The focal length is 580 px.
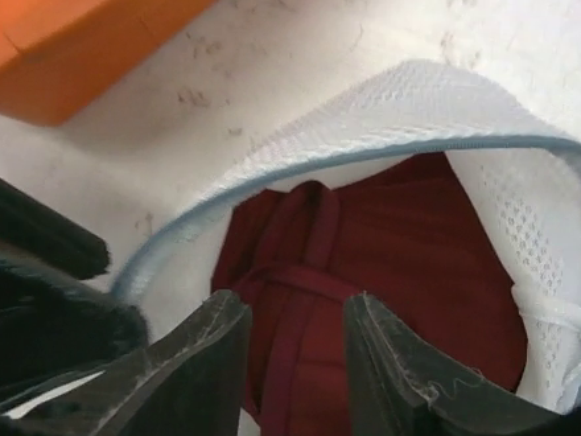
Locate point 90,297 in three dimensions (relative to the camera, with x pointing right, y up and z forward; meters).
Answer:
(-0.053, -0.021, 0.154)

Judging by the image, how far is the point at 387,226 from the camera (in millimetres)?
264

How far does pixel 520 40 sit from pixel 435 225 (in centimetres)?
12.8

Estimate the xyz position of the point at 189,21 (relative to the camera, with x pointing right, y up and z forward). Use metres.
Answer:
(-0.059, 0.114, 0.339)

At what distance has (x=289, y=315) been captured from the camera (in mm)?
239

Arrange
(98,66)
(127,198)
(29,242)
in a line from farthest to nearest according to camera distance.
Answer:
(127,198) → (98,66) → (29,242)

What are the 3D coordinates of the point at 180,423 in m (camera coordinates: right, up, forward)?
(-0.016, -0.030, 0.082)

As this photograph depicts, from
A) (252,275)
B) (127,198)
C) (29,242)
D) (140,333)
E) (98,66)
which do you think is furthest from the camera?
(127,198)

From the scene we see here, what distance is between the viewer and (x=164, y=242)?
17.6 cm

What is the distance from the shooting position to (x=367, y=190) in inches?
10.55

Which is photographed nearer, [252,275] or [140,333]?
[140,333]

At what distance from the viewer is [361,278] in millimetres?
259

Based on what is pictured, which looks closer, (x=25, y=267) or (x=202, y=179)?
(x=25, y=267)

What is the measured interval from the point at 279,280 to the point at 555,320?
0.366 feet

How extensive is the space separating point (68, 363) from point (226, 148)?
0.189 metres

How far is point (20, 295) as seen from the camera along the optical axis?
0.144m

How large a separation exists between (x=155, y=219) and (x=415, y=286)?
0.498 feet

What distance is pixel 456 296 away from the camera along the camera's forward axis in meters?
0.250

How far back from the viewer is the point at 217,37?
343mm

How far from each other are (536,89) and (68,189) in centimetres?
26.9

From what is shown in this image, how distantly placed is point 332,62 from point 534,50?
11.0cm

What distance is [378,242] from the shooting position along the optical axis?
0.263m

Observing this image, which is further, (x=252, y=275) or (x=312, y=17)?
(x=312, y=17)
